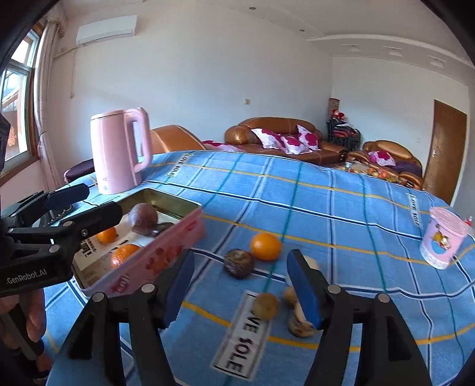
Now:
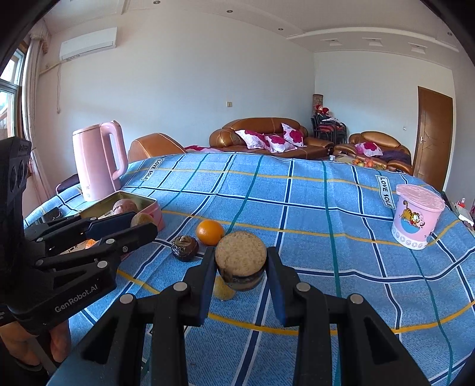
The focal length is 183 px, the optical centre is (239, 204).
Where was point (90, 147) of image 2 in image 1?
[112, 134]
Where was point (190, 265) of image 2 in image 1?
[248, 285]
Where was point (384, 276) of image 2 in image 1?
[418, 293]
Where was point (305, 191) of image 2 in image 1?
[347, 205]
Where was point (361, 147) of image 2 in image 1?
[375, 155]
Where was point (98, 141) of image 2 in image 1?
[121, 128]
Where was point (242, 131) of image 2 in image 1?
[259, 130]
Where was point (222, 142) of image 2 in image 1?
[238, 139]
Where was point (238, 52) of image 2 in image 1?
[259, 49]
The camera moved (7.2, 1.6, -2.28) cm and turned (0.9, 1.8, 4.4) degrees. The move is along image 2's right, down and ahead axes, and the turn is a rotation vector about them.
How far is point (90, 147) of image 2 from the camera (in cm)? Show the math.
Match in image 1: (112, 134)
Lens distortion: too large to triangulate
Depth by eye ≈ 35.5 cm
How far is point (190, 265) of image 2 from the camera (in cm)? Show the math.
Match in image 1: (248, 285)
Lens distortion: too large to triangulate
Depth by eye ≈ 21.4 cm
